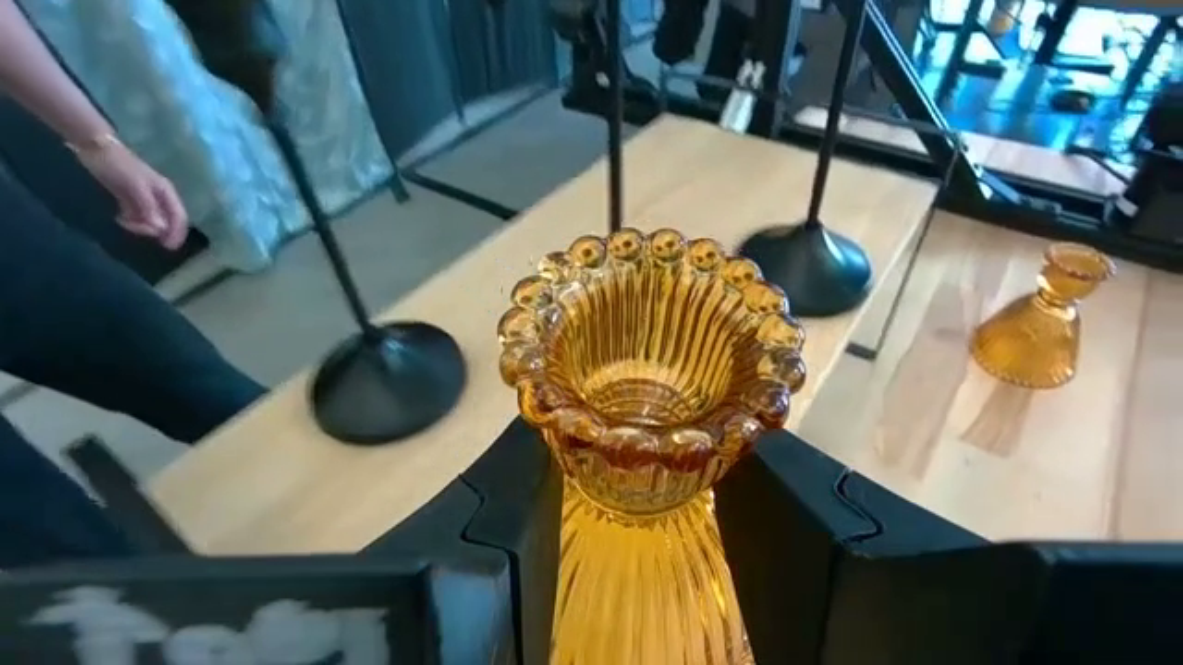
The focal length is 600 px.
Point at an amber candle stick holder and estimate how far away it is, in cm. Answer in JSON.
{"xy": [1024, 344], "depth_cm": 42.7}
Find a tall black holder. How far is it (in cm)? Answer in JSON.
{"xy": [816, 265], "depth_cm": 28.4}
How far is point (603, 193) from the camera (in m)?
0.38
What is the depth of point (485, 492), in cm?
7.0
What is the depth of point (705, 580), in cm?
10.2
